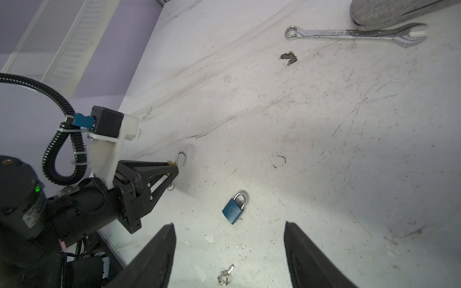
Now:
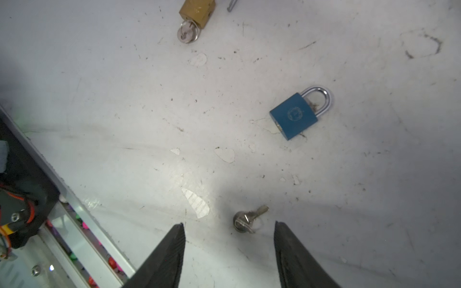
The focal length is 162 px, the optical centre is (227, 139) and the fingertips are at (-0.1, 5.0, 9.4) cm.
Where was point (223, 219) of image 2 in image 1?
[214, 279]
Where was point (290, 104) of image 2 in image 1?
[228, 205]
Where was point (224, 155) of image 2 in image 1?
[208, 239]
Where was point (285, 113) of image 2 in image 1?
[227, 211]
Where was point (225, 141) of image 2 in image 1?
[208, 231]
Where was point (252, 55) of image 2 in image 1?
[212, 181]
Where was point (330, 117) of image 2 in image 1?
[250, 206]
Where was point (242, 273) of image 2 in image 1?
out of view
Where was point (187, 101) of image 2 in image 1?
[188, 212]
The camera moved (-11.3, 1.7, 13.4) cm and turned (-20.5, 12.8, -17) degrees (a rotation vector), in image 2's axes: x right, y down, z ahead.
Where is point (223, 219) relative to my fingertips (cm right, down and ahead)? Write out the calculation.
Match in image 1: (214, 279)
Lens distortion: small
Corrected for the turn = (214, 279) rotated by (20.5, -12.8, 17) degrees = (155, 192)
Parallax in x = 155 − 223 = -68 px
Pixels from centre = 155 − 227 = -72 px
Depth = (focal length × move right − pixels from centre × move ahead) ÷ parallax = (162 × (-11.3) − (-72) × 13.4) ÷ (-68) = (-1830.6 − (-964.8)) ÷ (-68) = -865.8 ÷ (-68) = 12.7 cm
Right of the camera ≈ -0.3 cm
Down from the camera ≈ 5.9 cm
Offset = (right, down, depth) − fingertips = (-0.3, 5.9, 12.7) − (-0.1, 5.0, 9.4) = (-0.2, 0.9, 3.3) cm
Between the fingers? no
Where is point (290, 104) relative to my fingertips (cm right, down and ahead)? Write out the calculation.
Match in image 1: (228, 205)
Lens distortion: small
Corrected for the turn = (228, 205) rotated by (20.5, -12.8, 17) degrees = (182, 138)
Parallax in x = 182 − 290 = -108 px
Pixels from centre = 182 − 227 = -45 px
Depth = (focal length × move right − pixels from centre × move ahead) ÷ parallax = (162 × (-11.3) − (-45) × 13.4) ÷ (-108) = (-1830.6 − (-603)) ÷ (-108) = -1227.6 ÷ (-108) = 11.4 cm
Right of the camera ≈ 4.4 cm
Down from the camera ≈ -2.3 cm
Offset = (right, down, depth) − fingertips = (4.4, -2.3, 11.4) − (-0.1, 5.0, 9.4) = (4.5, -7.3, 2.0) cm
Between the fingers? no
